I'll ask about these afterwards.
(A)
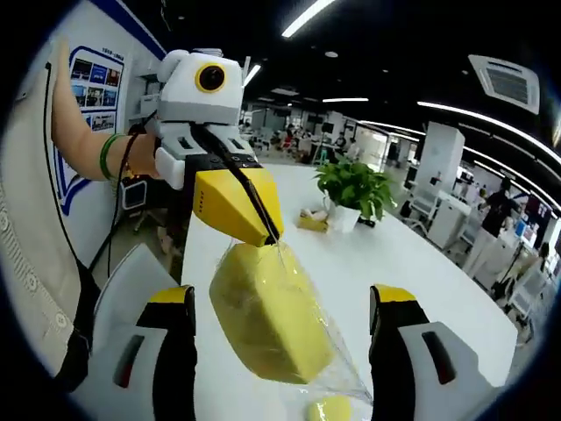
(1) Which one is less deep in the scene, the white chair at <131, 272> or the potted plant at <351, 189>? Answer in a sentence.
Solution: Out of the white chair at <131, 272> and the potted plant at <351, 189>, closest to the camera is the white chair.
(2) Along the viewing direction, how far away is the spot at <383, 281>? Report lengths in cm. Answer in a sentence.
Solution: The z-distance from the camera to the spot at <383, 281> is 53.7 centimetres.
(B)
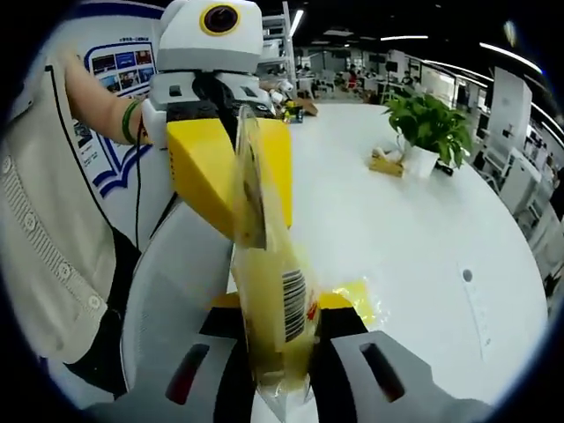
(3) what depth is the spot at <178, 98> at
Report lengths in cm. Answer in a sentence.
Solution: Judging by eye, the spot at <178, 98> is 7.0 centimetres from the camera.
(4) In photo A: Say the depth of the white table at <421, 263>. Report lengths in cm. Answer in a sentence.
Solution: The photo places the white table at <421, 263> at a depth of 63.7 centimetres.
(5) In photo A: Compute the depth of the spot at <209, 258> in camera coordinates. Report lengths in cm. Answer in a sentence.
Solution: Along the camera's viewing axis, the spot at <209, 258> is 55.2 centimetres out.
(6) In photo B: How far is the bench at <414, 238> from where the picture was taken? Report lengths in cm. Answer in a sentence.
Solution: Seen from the camera, the bench at <414, 238> lies at a depth of 39.9 centimetres.
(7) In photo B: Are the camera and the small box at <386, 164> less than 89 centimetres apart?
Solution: yes
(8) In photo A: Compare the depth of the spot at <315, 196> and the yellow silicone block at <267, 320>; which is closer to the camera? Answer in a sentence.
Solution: Measured from the camera, the closer of the spot at <315, 196> and the yellow silicone block at <267, 320> is the yellow silicone block at <267, 320>.
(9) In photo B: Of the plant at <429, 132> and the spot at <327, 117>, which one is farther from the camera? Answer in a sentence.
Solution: Of the two, the spot at <327, 117> and the plant at <429, 132>, the farther is the spot at <327, 117>.
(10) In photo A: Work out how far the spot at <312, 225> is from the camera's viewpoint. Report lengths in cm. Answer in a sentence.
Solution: The photo places the spot at <312, 225> at a depth of 78.9 centimetres.
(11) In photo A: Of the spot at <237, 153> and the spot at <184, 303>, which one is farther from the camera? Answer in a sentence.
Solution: Of the spot at <184, 303> and the spot at <237, 153>, the one sitting further away is the spot at <237, 153>.
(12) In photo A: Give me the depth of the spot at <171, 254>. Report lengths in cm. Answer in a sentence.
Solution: The spot at <171, 254> lies at roughly 147.6 centimetres from the camera.
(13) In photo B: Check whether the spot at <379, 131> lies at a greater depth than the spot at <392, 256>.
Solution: yes
